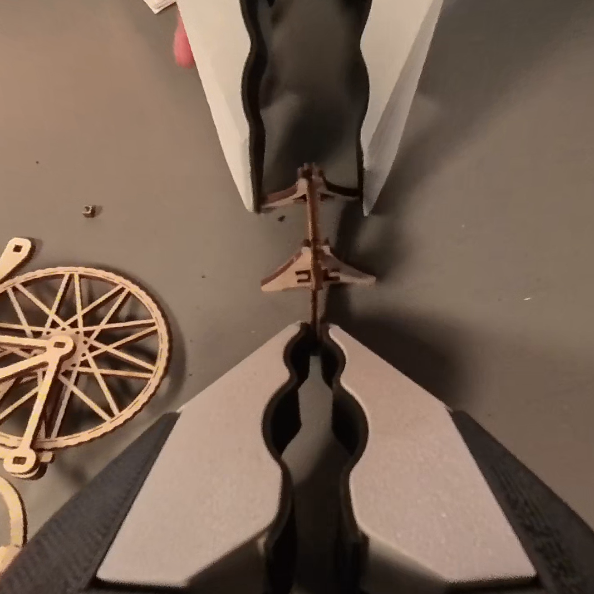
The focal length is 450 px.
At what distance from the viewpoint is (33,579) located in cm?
5.9

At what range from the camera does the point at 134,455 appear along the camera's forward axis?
8.2 cm

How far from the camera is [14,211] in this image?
19.0 centimetres

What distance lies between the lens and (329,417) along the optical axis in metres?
0.141

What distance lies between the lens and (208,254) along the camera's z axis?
173 millimetres

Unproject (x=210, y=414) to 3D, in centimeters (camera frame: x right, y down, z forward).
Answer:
(-1.8, 2.6, 9.3)

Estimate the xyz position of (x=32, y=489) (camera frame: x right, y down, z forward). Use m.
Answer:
(-0.085, 0.064, 0.139)

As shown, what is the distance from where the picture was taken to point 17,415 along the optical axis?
0.149 meters

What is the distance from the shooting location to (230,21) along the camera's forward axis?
0.505 ft

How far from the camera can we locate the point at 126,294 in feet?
0.535

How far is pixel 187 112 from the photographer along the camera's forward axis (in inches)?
8.09
